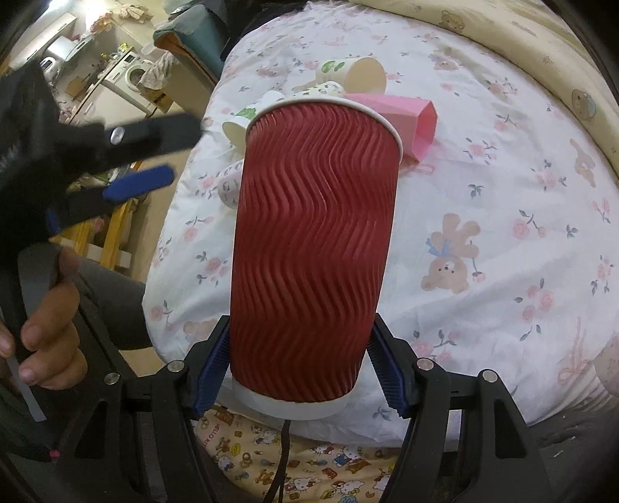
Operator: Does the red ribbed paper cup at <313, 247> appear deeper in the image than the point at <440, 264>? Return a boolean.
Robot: false
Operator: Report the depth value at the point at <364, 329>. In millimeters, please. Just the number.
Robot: 89
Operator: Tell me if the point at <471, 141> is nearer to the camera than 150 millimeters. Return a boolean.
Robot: false
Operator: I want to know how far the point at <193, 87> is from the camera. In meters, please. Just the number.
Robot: 0.664
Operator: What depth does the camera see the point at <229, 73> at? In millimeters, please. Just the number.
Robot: 395
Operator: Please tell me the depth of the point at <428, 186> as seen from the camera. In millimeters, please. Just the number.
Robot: 210
